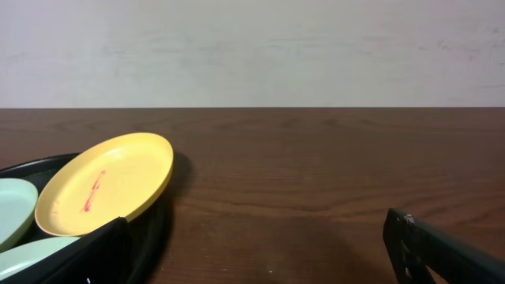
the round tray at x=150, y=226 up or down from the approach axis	down
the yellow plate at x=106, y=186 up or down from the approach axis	down
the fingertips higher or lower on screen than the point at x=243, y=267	higher
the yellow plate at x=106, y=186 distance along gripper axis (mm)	229
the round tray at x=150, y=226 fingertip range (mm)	250
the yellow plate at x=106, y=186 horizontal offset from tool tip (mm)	207 to the left
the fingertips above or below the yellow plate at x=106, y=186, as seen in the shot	below
